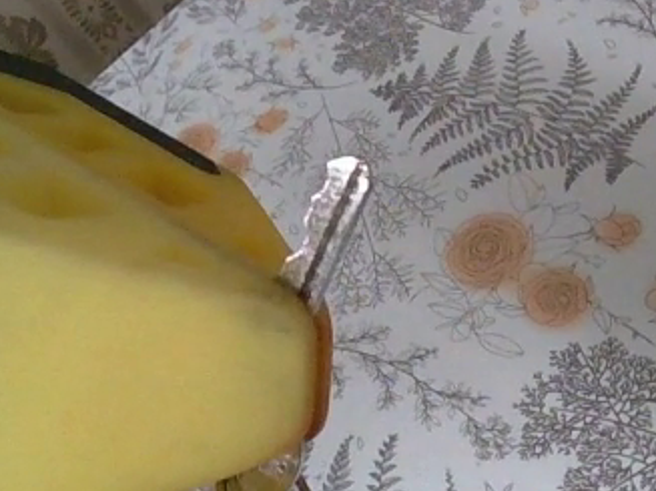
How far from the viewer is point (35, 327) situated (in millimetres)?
66

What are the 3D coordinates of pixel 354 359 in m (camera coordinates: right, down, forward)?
(0.012, 0.051, 0.348)

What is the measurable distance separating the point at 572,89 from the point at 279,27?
217 millimetres

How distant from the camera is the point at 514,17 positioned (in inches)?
16.75

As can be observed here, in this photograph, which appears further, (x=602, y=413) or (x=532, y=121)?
(x=532, y=121)

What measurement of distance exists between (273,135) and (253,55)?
3.23 inches

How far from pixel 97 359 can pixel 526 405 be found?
0.256 meters

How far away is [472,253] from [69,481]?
0.295 meters

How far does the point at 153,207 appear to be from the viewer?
85mm

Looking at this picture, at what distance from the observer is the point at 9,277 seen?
0.065m

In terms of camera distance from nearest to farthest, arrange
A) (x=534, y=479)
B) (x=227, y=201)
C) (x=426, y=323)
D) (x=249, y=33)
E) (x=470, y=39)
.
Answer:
(x=227, y=201) < (x=534, y=479) < (x=426, y=323) < (x=470, y=39) < (x=249, y=33)

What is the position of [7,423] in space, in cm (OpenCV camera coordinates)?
(-2.7, 1.5, 6.7)

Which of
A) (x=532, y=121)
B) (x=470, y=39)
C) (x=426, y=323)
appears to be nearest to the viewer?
(x=426, y=323)

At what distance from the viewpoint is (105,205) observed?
0.079 m

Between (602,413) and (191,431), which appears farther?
(602,413)

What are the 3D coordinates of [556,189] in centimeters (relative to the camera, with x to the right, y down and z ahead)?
(10.4, -2.6, 35.0)

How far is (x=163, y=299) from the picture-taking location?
0.226ft

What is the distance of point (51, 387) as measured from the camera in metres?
0.067

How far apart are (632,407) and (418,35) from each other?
0.258 metres

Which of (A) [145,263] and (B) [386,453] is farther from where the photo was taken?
(B) [386,453]

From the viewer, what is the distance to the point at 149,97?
1.767 feet

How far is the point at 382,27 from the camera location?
0.472 meters

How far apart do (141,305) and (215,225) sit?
0.071ft
